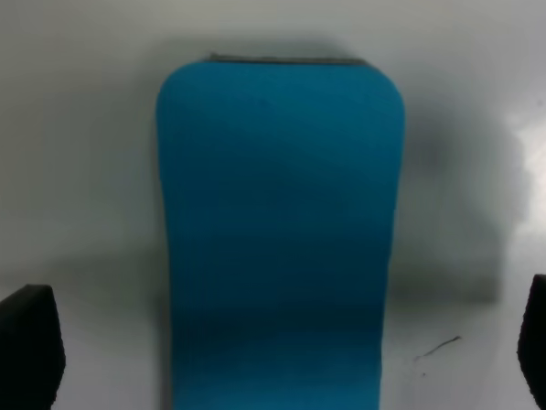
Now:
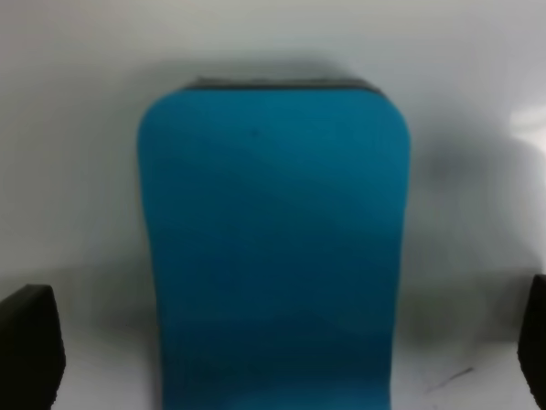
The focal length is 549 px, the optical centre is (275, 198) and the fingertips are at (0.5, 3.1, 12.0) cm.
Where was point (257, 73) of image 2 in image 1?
[265, 51]
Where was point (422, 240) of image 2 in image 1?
[409, 224]
